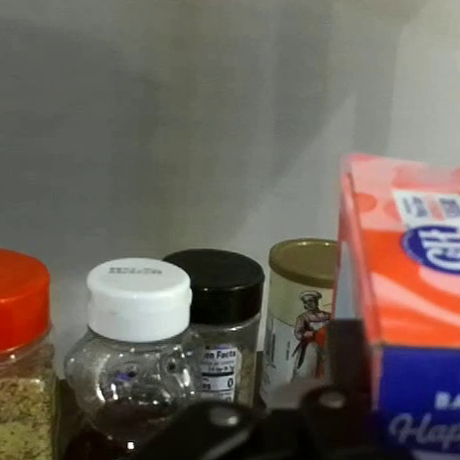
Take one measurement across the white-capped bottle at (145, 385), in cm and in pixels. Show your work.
Actual size ~ 5.3 cm
Opposite edges: (63, 381), (199, 388)
Size in pixels = sqrt((199 - 63)**2 + (388 - 381)**2) = 136 px
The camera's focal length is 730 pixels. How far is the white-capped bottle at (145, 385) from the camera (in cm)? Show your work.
Distance from the camera = focal length * actual size / size in pixels = 730 * 5.3 / 136 = 28.4 cm
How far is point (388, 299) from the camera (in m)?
0.127
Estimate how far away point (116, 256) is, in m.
0.591
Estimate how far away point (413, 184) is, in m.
0.175
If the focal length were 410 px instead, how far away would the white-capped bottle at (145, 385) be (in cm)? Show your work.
Distance from the camera = focal length * actual size / size in pixels = 410 * 5.3 / 136 = 16.0 cm
